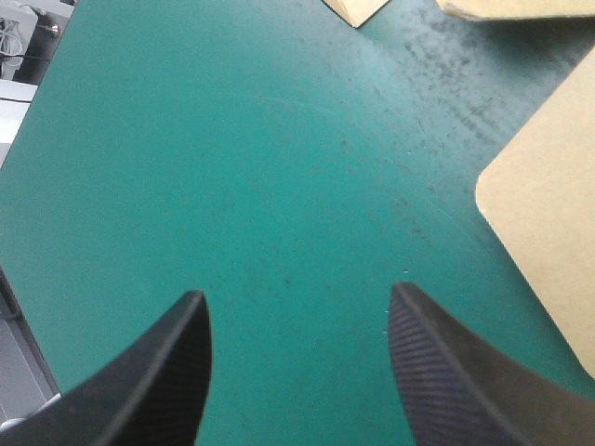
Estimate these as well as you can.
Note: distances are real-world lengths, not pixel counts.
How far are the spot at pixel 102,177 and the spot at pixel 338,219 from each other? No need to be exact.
258 mm
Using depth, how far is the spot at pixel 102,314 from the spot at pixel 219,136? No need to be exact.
228 mm
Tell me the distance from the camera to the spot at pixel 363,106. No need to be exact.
298 mm
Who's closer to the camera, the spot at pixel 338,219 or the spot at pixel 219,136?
the spot at pixel 338,219
